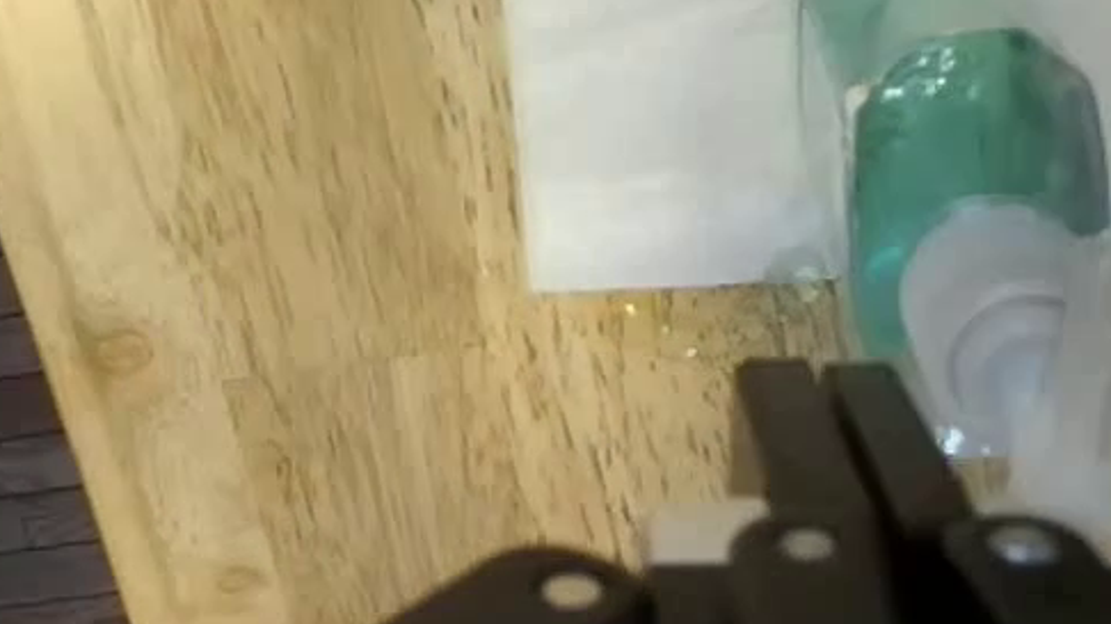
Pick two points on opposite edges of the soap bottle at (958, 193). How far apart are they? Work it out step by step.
True size ≈ 4.3 cm
Endpoints: (829, 227), (1104, 157)
Apparent size = √((1104 − 829)² + (227 − 157)²) = 284 px
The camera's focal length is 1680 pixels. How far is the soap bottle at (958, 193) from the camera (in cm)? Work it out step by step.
Distance from the camera = focal length × true size / apparent size = 1680 × 4.3 / 284 = 25.4 cm
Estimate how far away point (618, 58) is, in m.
0.357
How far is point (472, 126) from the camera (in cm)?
36.9
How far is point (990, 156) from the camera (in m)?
0.246
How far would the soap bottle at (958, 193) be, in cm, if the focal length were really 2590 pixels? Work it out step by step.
Distance from the camera = focal length × true size / apparent size = 2590 × 4.3 / 284 = 39.2 cm
